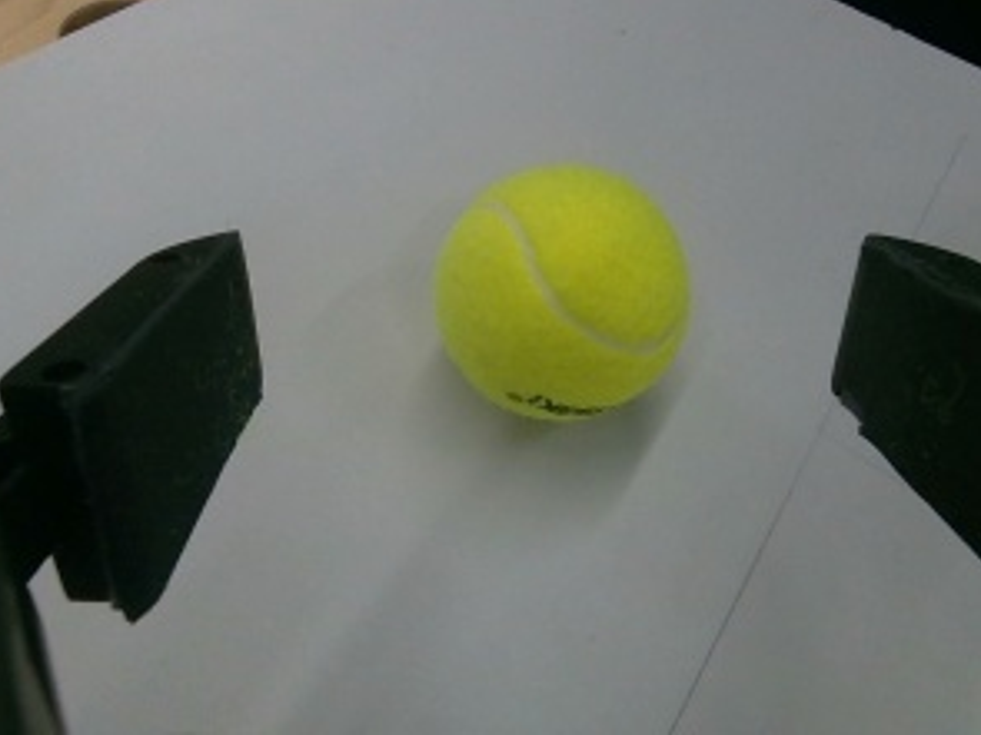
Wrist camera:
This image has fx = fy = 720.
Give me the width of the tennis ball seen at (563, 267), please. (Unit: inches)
2.4 inches
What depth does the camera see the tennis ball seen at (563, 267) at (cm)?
15.9 centimeters
